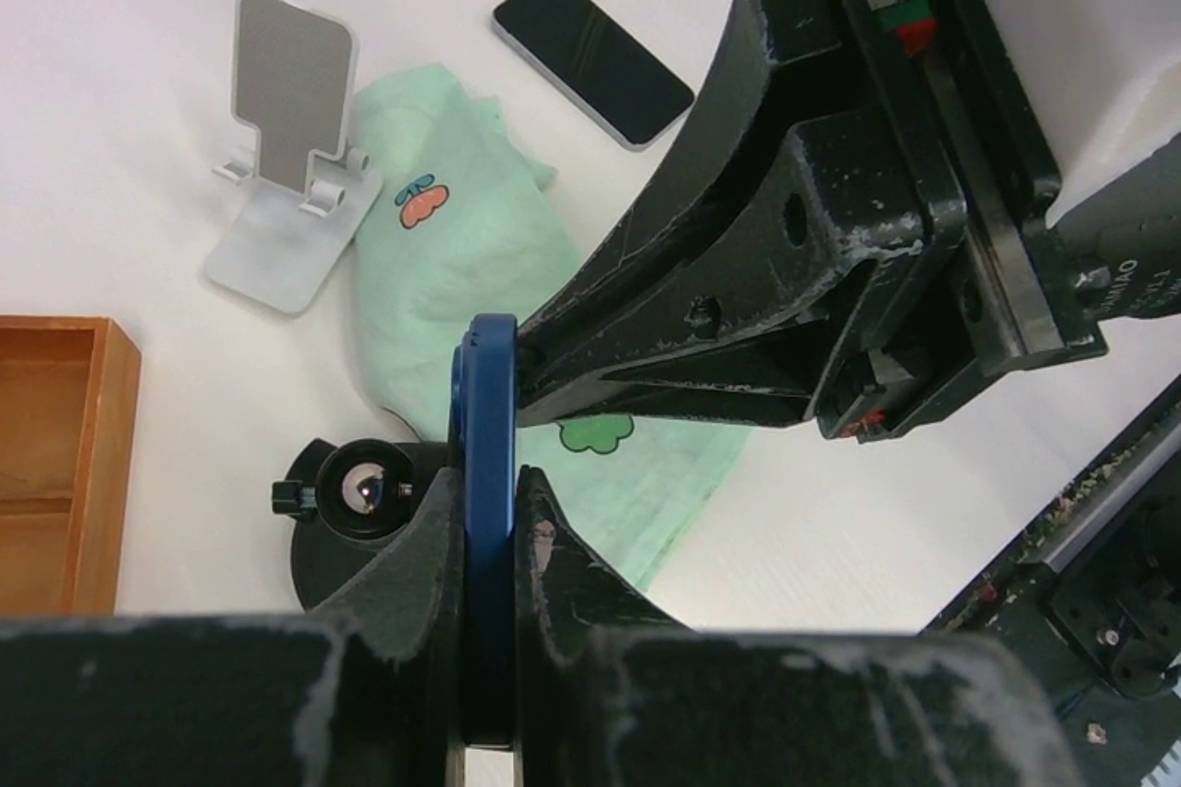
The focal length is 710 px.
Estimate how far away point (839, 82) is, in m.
0.107
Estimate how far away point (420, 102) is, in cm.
44.3
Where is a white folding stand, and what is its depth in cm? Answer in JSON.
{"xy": [286, 182], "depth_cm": 38.0}
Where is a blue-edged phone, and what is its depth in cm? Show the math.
Position in the image: (489, 445)
Opposite edges: (481, 745), (485, 315)
Apparent span = sqrt((485 - 481)^2 + (745 - 315)^2) = 430 px
True span: about 6.6 cm
Distance = focal length * true span / apparent span = 710 * 6.6 / 430 = 10.9 cm
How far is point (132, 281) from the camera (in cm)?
40.3
